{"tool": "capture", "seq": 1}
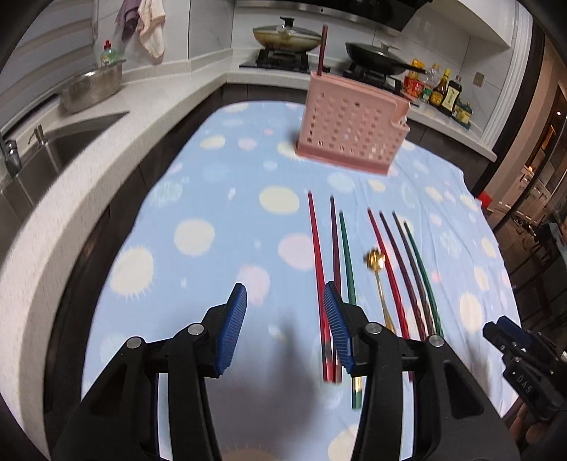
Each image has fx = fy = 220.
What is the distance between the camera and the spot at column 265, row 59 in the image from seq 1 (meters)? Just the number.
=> 0.72
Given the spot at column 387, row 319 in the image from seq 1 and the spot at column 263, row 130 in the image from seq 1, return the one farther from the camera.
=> spot at column 263, row 130 in the image from seq 1
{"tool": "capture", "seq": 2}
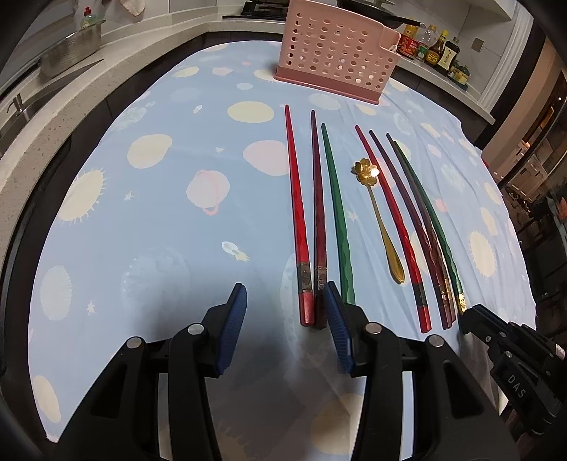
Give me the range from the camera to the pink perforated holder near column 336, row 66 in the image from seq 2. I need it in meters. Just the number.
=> 0.26
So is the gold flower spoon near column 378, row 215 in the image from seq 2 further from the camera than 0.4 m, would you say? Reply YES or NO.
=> NO
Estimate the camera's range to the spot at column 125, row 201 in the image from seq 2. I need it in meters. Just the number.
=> 0.14
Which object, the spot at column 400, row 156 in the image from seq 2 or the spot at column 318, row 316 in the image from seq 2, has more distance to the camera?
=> spot at column 400, row 156 in the image from seq 2
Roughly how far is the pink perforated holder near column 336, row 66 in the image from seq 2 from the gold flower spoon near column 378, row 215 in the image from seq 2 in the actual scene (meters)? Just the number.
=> 0.25
